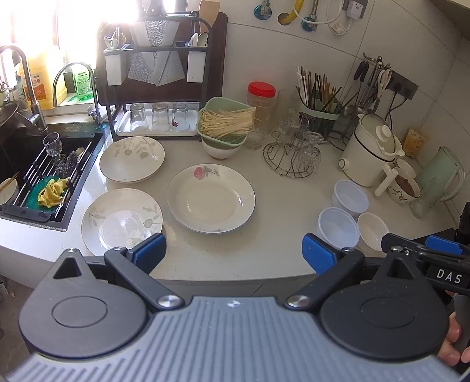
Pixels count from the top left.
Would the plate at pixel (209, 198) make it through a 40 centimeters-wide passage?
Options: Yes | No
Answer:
Yes
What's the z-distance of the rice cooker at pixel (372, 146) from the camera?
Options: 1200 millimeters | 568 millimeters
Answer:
568 millimeters
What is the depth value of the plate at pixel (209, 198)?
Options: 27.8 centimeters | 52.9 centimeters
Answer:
52.9 centimeters
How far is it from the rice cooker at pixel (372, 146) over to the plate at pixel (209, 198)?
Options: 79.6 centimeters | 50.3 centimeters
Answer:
50.3 centimeters
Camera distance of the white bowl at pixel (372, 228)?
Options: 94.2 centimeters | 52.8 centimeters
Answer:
52.8 centimeters
